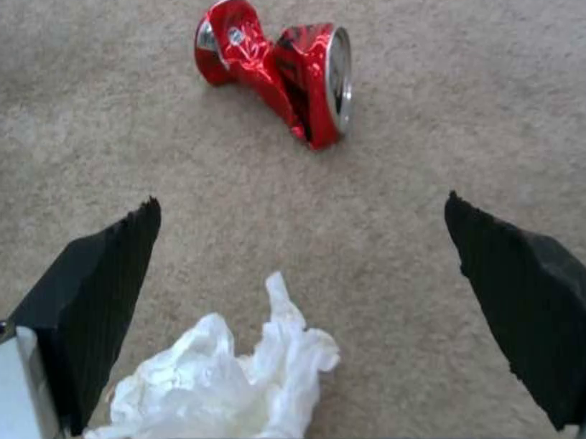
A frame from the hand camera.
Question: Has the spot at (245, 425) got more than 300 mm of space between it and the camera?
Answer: no

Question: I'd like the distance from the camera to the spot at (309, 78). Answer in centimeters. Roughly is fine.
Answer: 22 cm

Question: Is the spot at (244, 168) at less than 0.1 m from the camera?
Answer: no

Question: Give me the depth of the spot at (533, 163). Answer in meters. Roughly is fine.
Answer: 0.23 m

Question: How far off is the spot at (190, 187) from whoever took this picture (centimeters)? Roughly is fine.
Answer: 24 cm

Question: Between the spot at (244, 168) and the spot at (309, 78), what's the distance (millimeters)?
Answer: 64 mm

